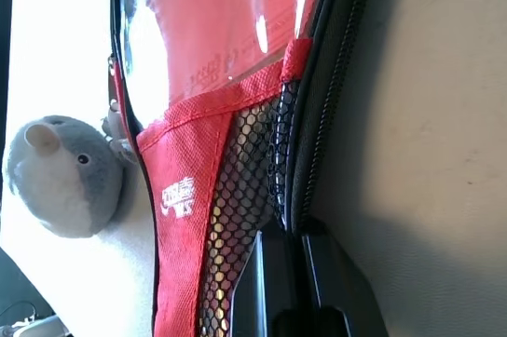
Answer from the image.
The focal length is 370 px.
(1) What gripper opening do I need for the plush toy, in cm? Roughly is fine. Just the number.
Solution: 9
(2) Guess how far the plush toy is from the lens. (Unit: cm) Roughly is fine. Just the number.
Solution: 25
